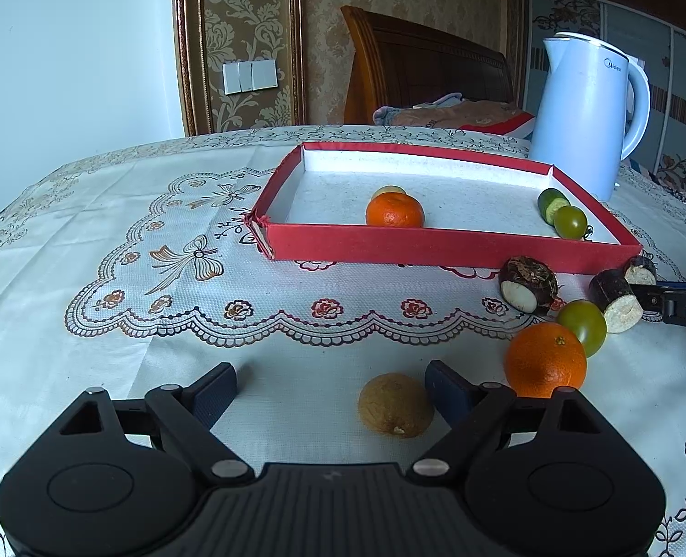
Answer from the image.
Which is nearer to the camera, would you say: the spot at pixel (x=249, y=220) or the spot at pixel (x=520, y=112)?
spot at pixel (x=249, y=220)
Which one is more distant from the lens: the spot at pixel (x=415, y=374) or the spot at pixel (x=357, y=27)?
spot at pixel (x=357, y=27)
If you stretched a string from the spot at pixel (x=520, y=112) straight to the spot at pixel (x=189, y=241), how long would it be in inches? Just the number.
80.2
Which has the larger distance to the camera, the spot at pixel (x=365, y=75) or the spot at pixel (x=189, y=241)?
spot at pixel (x=365, y=75)
How far apart, point to point, are the spot at pixel (x=228, y=355) and the spot at pixel (x=415, y=374) in inches? Just the number.
3.8
